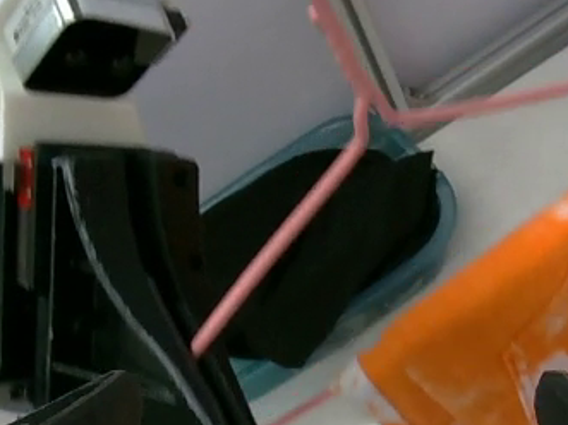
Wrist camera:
Operator: Let me know how far beyond the surface at x=47, y=341 the surface at x=544, y=172 sits along the viewing direction. Use cm.
Robot: 50 cm
Operator: Which sits closer to the camera, the surface at x=239, y=216 or the surface at x=543, y=331, in this frame?
Robot: the surface at x=543, y=331
Operator: What is the distance between the camera and the surface at x=546, y=302 (cm)?
Robot: 28 cm
Operator: What's the camera's distance to the surface at x=26, y=76 (cm)?
Robot: 23 cm
Operator: Based on this photo, what's the distance between the surface at x=544, y=172 and the surface at x=26, y=76 (cm)?
Robot: 63 cm
Operator: Estimate, in the real 3D scene, the distance from the surface at x=239, y=216 to the surface at x=167, y=377. Use cm.
Robot: 48 cm
